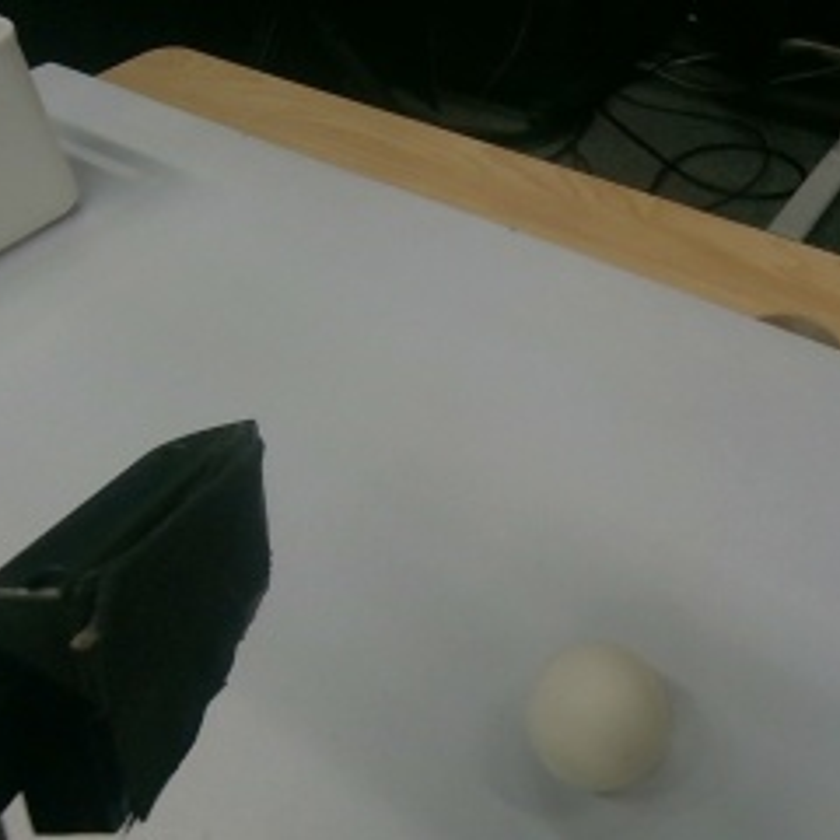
The picture puts the cream-white ball at a depth of 0.201 m.
The physical width of the cream-white ball comes out to 0.038 m.
